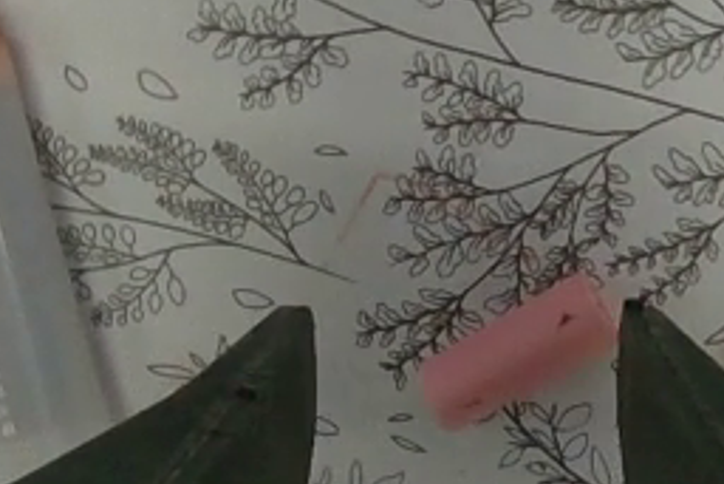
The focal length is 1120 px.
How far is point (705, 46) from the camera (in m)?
0.170
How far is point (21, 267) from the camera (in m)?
0.168
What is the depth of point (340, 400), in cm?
18.0
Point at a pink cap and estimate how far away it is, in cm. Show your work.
Location: (561, 329)
Opposite edges: (429, 399), (609, 304)
Apparent size = sqrt((609 - 429)^2 + (399 - 304)^2) = 204 px
Physical size ≈ 3.2 cm
Depth = focal length * physical size / apparent size = 1120 * 3.2 / 204 = 17.6 cm
